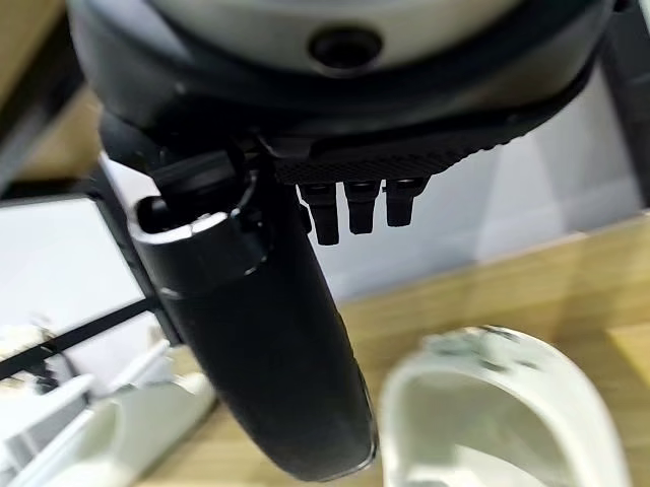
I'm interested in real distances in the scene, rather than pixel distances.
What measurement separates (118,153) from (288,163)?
0.112ft

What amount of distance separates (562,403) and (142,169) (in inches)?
6.69

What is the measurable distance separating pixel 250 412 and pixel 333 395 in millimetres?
23

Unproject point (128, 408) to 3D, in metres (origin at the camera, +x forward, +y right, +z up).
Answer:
(0.325, -0.207, -0.166)

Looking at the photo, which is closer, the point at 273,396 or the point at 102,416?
the point at 273,396

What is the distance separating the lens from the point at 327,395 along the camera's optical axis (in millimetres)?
84

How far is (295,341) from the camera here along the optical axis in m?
0.07

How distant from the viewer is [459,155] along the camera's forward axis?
64 millimetres

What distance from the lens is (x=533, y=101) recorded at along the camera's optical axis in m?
0.05

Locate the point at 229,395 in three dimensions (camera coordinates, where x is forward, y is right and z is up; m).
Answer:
(0.079, -0.025, -0.037)

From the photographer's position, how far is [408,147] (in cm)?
6.0

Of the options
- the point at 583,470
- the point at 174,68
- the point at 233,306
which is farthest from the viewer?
the point at 583,470

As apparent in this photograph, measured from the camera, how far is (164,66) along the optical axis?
1.80 inches

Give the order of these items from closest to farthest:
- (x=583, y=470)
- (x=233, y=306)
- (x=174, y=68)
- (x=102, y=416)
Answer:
1. (x=174, y=68)
2. (x=233, y=306)
3. (x=583, y=470)
4. (x=102, y=416)

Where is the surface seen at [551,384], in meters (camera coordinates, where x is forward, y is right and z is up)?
(0.134, 0.100, -0.058)

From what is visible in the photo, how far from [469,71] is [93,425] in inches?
16.63

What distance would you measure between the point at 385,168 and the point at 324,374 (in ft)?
0.18

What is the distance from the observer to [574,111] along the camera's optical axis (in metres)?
0.23

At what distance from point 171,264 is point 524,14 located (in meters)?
0.07

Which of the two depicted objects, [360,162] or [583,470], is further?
[583,470]

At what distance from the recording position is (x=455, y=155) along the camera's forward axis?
64mm

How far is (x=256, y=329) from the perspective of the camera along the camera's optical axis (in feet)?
0.23

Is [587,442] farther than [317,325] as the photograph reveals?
Yes
